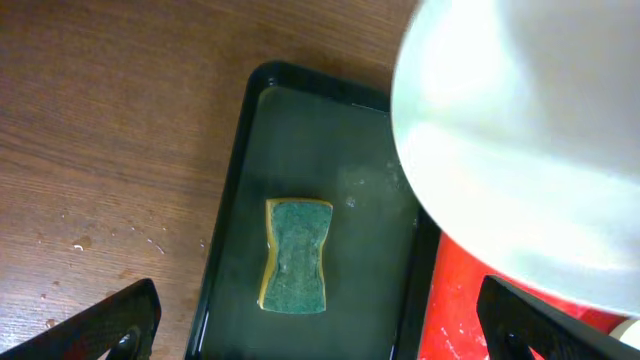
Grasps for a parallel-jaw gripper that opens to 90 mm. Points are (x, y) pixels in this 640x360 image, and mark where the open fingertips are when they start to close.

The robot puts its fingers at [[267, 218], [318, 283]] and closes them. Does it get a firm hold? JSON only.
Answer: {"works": false, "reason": "too_narrow"}

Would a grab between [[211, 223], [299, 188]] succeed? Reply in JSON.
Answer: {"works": false, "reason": "slips"}

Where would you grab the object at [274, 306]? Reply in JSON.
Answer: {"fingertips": [[255, 251], [330, 254]]}

